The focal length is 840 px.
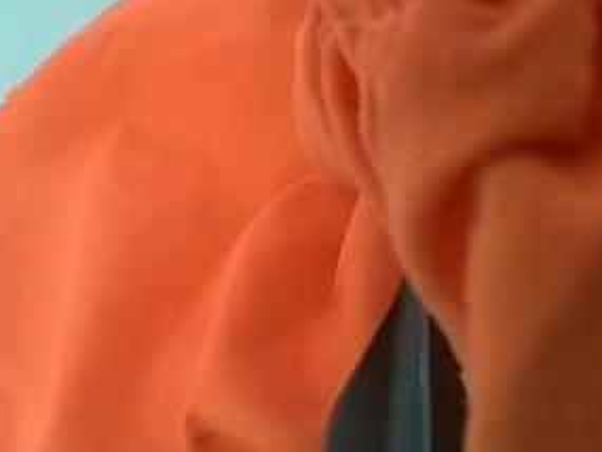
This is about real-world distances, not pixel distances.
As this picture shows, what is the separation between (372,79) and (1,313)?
0.100m

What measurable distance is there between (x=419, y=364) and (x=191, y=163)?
66mm

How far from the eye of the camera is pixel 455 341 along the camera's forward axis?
6.4 cm

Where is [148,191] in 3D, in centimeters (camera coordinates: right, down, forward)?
(-2.2, -0.5, 12.7)

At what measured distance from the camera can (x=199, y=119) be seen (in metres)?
0.130

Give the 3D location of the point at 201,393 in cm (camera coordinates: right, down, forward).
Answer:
(-1.1, 1.9, 9.7)

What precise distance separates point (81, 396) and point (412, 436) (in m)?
0.062

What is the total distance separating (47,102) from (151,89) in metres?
0.020

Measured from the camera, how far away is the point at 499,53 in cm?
5.6

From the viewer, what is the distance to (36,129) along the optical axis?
14.5 cm

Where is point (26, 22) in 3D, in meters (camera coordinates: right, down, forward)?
(-0.067, -0.051, 0.214)

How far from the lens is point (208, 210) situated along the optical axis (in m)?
0.122

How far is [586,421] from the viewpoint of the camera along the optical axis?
61mm

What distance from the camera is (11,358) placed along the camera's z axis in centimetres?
14.1

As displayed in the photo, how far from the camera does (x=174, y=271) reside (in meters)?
0.120

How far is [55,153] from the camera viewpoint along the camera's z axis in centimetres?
14.3
